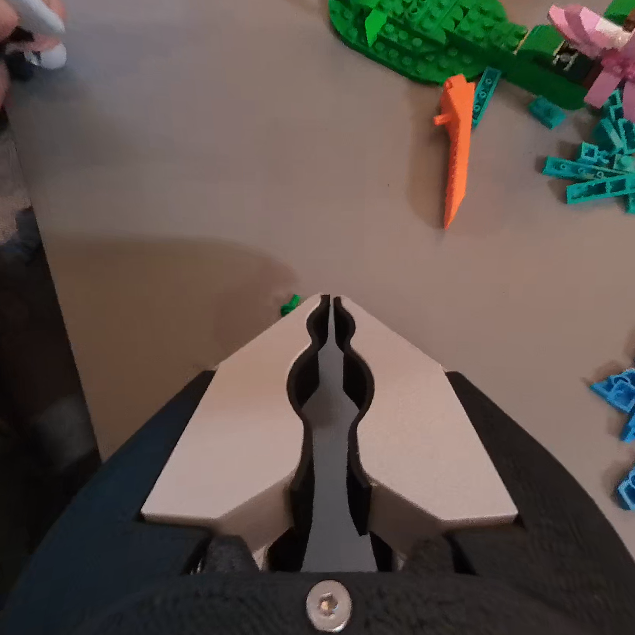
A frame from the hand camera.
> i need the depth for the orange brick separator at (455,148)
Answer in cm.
17.2 centimeters.
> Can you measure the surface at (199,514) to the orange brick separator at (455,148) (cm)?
17.0 centimeters.
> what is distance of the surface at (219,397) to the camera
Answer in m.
0.089 meters.
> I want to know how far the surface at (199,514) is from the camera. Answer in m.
0.064 meters.
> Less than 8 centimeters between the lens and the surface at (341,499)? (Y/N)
N.
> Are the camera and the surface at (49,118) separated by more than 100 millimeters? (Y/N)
Y.
